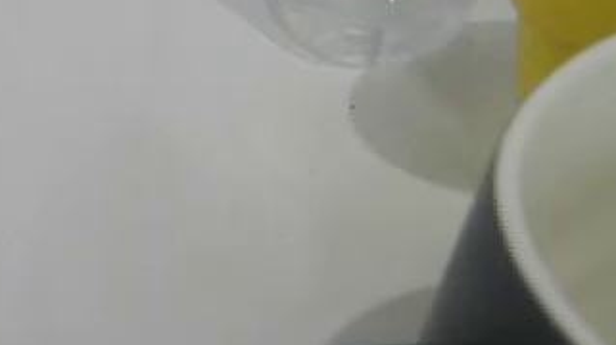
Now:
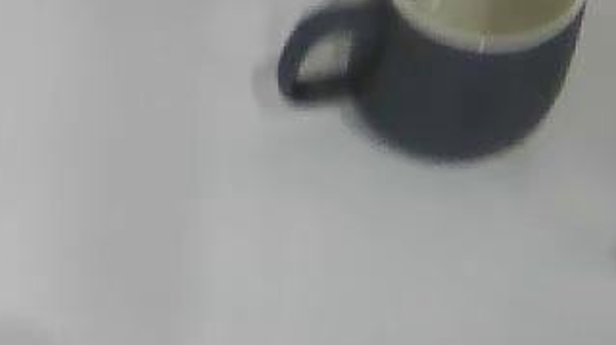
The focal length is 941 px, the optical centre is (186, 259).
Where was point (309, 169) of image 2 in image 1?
out of view
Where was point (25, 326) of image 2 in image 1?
out of view
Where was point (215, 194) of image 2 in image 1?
out of view
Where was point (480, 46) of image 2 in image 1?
out of view
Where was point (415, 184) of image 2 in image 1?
out of view
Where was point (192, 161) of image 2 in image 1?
out of view
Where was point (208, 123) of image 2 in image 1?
out of view
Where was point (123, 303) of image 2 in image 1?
out of view
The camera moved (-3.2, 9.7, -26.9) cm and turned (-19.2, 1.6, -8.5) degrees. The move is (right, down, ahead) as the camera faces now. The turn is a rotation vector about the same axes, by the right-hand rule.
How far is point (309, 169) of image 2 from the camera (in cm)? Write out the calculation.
Match in image 1: out of view, so can't triangulate
Estimated depth ≈ 40.3 cm
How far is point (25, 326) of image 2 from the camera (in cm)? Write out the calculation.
Match in image 1: out of view, so can't triangulate
Estimated depth ≈ 37.2 cm
